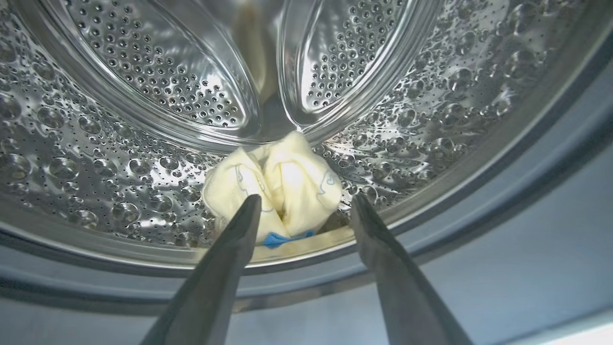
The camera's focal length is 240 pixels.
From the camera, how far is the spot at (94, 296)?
13.4 centimetres
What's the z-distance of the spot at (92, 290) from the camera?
13.5 centimetres
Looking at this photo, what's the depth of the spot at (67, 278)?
13.0 centimetres
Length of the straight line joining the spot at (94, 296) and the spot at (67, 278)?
1.9 centimetres
